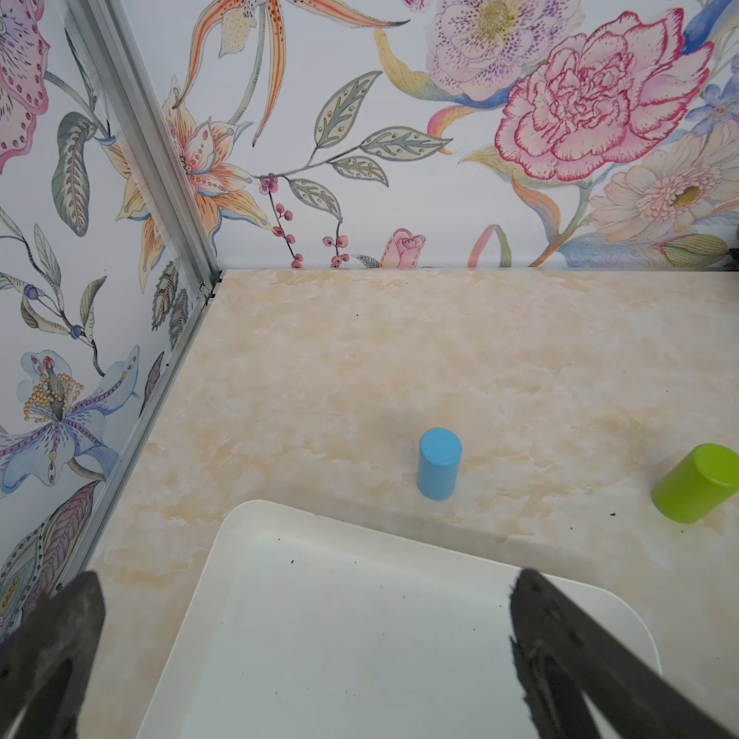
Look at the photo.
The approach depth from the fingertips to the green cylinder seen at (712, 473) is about 13.9 centimeters.
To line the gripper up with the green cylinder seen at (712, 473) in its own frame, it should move 25.3 centimeters right and 8.9 centimeters down.
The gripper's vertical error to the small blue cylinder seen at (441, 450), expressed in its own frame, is 10.2 centimeters down.
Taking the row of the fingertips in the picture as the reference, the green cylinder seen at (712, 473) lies above it.
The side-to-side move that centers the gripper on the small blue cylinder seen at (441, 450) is 9.4 centimeters right.
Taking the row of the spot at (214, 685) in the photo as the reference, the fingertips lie above it.
